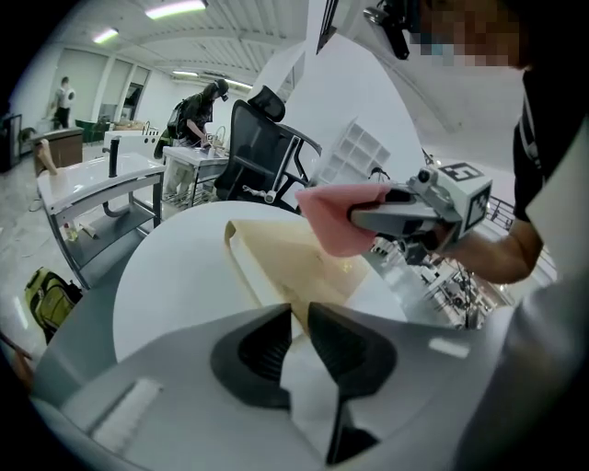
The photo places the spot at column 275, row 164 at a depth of one hundred twenty-six centimetres.
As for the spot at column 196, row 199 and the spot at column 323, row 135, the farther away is the spot at column 323, row 135.
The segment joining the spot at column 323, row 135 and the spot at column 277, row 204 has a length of one hundred ninety-six centimetres.
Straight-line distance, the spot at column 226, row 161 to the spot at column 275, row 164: sixty-four centimetres.
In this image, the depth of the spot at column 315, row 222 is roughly seventeen centimetres.
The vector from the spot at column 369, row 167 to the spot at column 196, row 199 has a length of two hundred ninety-seven centimetres.
